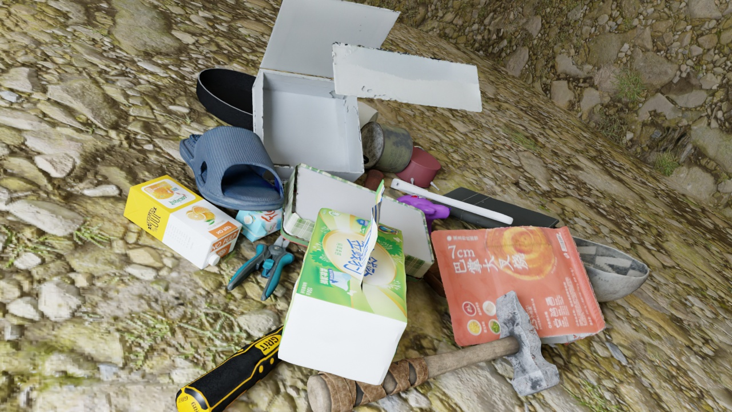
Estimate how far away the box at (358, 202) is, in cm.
69.6
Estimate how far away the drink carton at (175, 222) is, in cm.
60.6
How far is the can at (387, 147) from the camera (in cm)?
100.9
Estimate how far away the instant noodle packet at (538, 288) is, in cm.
72.9
